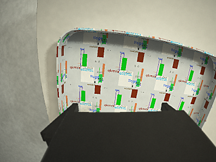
(1) Tell me the distance between the spot at (27,148) and the tray seen at (134,73). Use cm.
Solution: around 209 centimetres
(2) Where along the depth axis is the spot at (9,132), counting from the camera (cm)?
Solution: around 143 centimetres
(3) Find the distance between the spot at (84,23) and the spot at (172,27). Use cm.
Solution: around 14 centimetres
(4) 10 centimetres: is the tray seen at (134,73) farther than that from the camera? True or false?
Solution: true
(5) which one closer to camera, the spot at (27,148) or the spot at (90,69)?
Solution: the spot at (90,69)
(6) What's the depth of the spot at (172,27) in this frame (cm)?
Solution: around 18 centimetres
(7) How far away from the viewer does the spot at (141,6) sit (cm)?
Solution: around 17 centimetres
(8) At what distance from the camera does the spot at (84,23) appear (cm)?
Solution: around 18 centimetres
